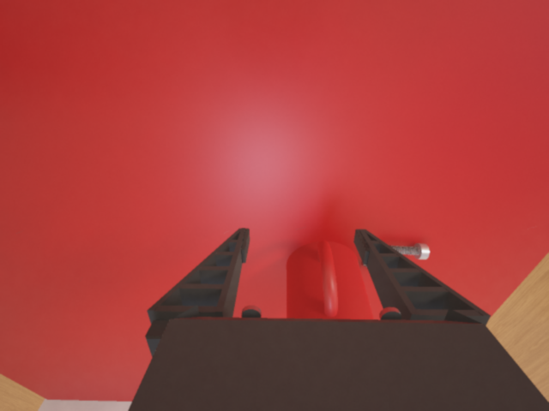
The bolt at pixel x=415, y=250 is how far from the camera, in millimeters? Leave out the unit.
247
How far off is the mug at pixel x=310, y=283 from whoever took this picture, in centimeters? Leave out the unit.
22.4
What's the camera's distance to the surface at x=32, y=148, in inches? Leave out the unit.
8.0
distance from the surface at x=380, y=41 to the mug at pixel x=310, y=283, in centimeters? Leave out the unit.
18.1
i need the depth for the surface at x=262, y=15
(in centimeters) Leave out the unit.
14.7
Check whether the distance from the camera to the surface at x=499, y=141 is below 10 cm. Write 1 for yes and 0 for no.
0
